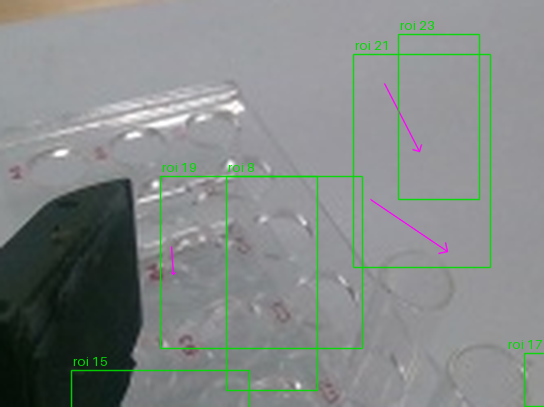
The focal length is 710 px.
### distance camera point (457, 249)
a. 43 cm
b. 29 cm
b.

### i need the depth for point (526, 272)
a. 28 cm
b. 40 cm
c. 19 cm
a.

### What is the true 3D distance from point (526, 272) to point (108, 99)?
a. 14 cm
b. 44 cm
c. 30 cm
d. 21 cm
d.

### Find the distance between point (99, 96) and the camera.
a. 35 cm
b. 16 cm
a.

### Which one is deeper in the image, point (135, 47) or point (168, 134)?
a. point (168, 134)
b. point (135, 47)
b.

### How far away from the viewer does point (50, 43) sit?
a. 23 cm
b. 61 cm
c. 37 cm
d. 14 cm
c.

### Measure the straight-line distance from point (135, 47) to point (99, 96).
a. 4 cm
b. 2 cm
a.

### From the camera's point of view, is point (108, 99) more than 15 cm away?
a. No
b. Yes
b.

